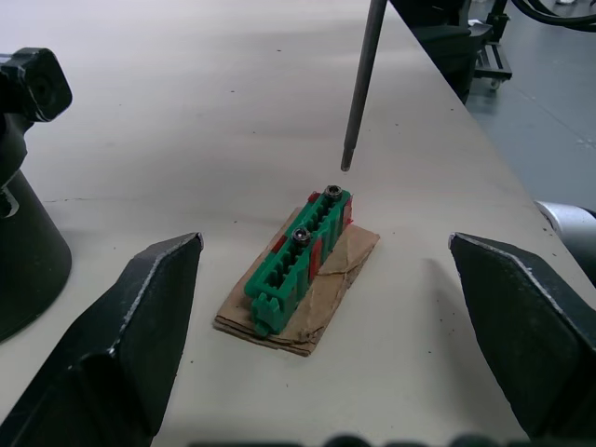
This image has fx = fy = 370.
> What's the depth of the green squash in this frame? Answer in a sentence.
I don't see a green squash.
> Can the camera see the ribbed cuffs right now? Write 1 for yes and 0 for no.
0
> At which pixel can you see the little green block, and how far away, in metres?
(300, 262), 0.094 m
